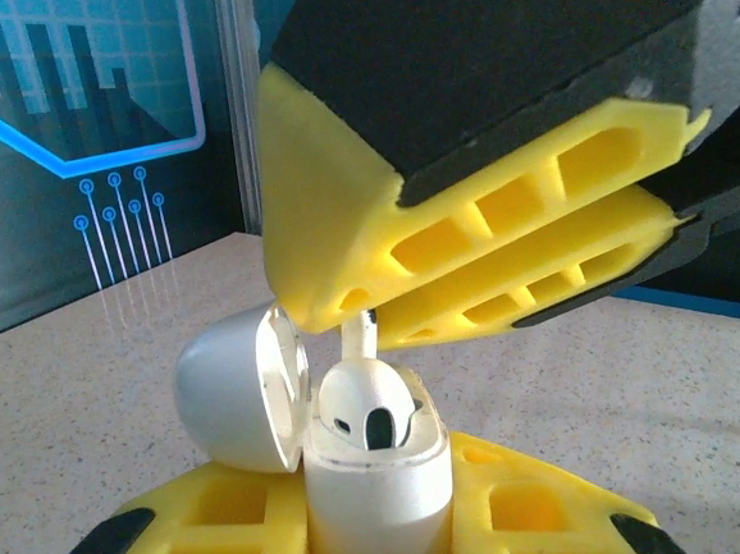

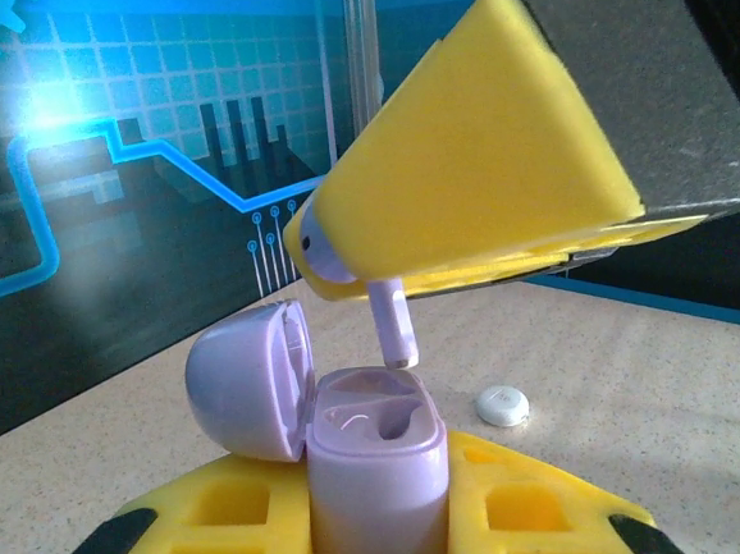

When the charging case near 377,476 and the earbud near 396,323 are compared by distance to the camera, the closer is the charging case.
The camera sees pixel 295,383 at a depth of 7.3 cm.
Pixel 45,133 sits 51.3 cm from the camera.
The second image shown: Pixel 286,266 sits 82.0 cm from the camera.
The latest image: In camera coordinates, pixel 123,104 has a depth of 57.0 cm.
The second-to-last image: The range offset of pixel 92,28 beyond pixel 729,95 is 50.0 cm.
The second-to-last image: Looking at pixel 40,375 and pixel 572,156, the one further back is pixel 40,375.
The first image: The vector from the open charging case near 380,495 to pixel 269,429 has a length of 1.6 cm.
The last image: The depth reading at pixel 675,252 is 67.9 cm.
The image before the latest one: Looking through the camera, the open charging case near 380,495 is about 5.9 cm away.
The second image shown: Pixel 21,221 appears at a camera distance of 50.9 cm.
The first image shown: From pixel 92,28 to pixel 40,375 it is 38.5 cm.
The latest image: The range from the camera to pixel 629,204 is 6.1 cm.
